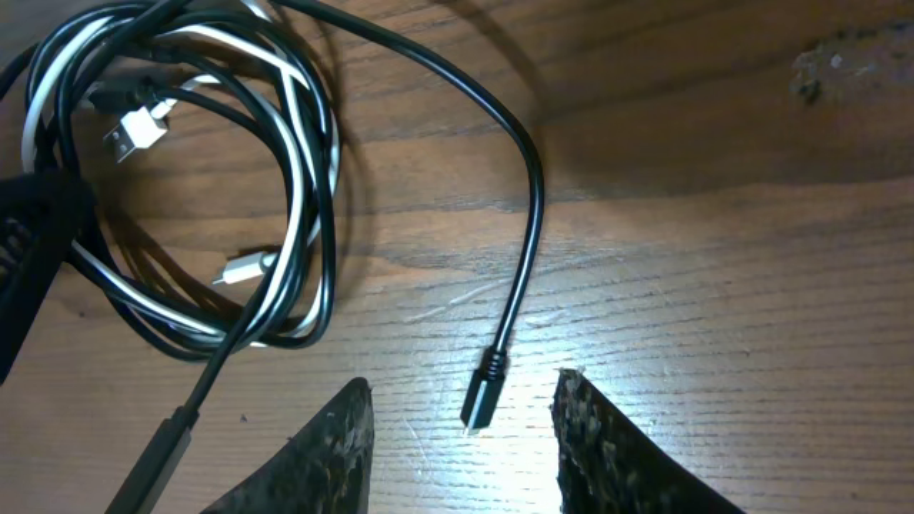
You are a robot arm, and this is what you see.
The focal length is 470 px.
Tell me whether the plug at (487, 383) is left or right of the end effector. right
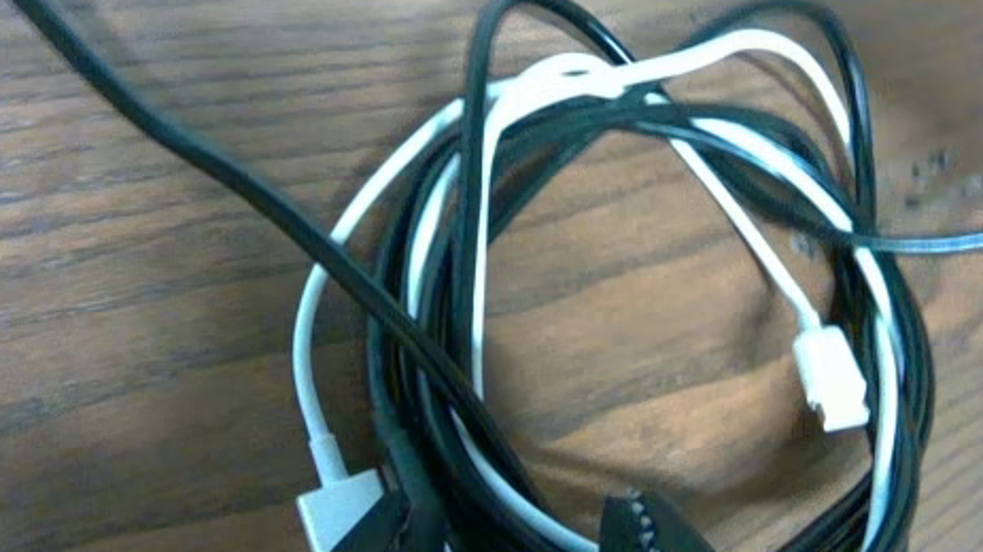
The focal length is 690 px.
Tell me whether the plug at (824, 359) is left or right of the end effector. right
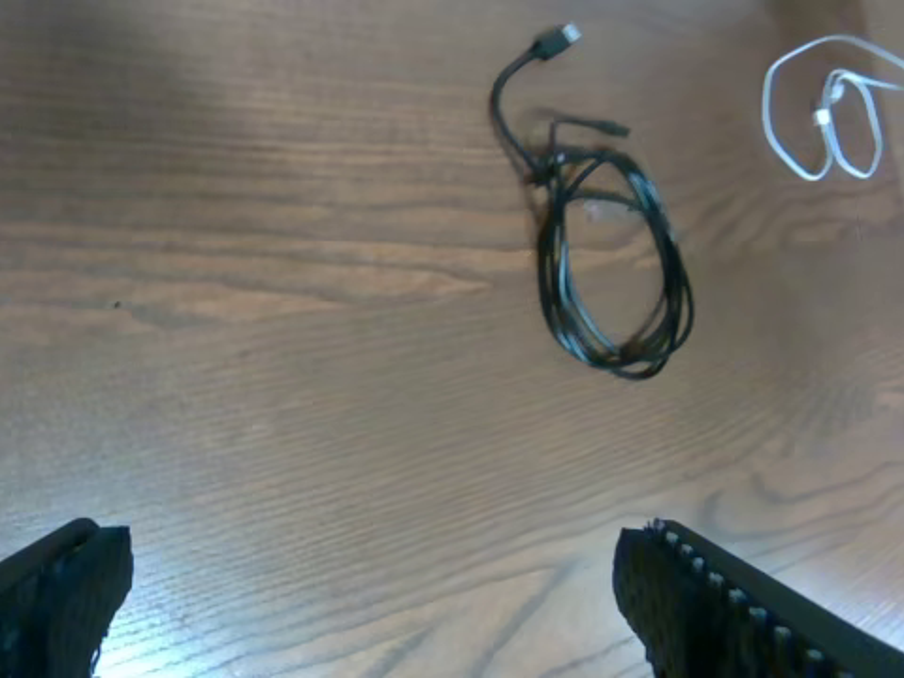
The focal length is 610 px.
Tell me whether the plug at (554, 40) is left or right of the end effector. right
